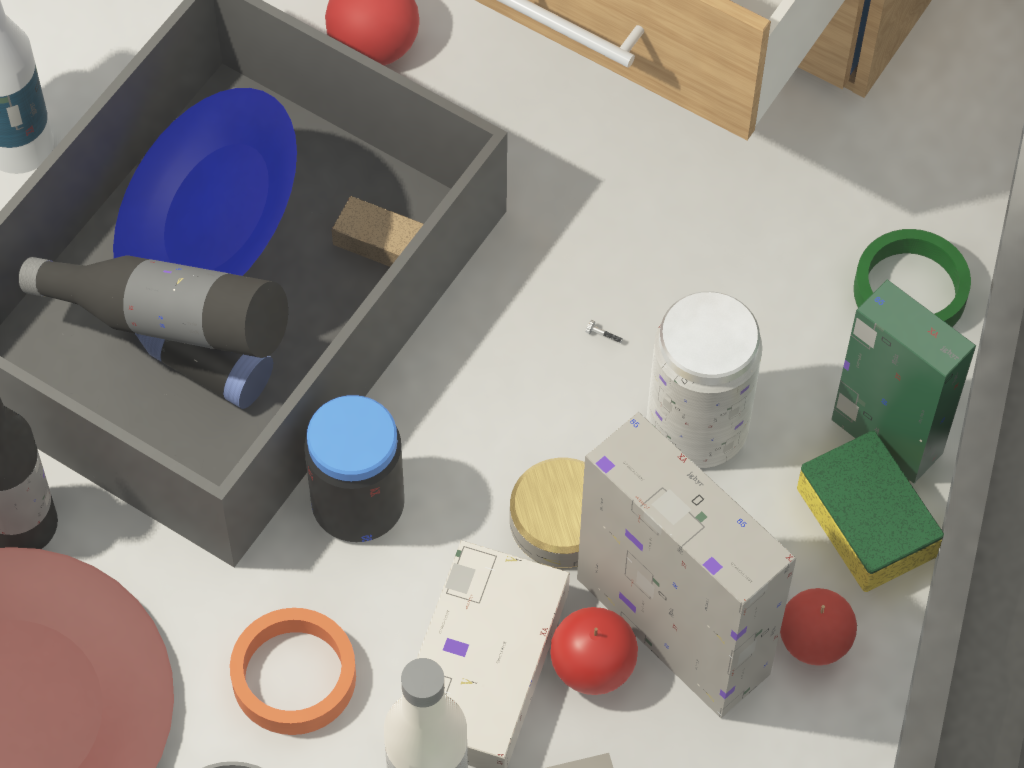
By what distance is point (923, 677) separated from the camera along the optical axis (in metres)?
2.897

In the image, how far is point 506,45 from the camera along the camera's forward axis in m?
2.470

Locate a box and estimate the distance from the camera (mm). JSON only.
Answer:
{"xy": [373, 231], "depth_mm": 2341}

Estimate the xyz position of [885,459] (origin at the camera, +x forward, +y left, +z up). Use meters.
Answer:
(2.228, -0.298, -0.060)

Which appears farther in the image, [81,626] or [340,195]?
[340,195]

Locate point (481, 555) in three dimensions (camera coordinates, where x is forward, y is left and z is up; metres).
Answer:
(2.186, 0.024, -0.134)

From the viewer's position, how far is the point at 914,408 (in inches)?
85.63

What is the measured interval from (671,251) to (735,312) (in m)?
0.216

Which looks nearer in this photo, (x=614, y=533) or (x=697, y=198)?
(x=614, y=533)

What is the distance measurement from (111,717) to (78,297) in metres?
0.336

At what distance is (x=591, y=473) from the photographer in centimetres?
204.6

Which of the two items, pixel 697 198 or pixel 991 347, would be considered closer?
pixel 697 198

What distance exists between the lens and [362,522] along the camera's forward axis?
7.207ft

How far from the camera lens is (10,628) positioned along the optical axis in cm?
219.1

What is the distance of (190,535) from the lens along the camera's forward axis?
7.289ft

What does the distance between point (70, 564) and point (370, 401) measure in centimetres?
27.5

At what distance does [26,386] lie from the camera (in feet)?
7.118

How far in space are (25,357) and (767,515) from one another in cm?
62.4
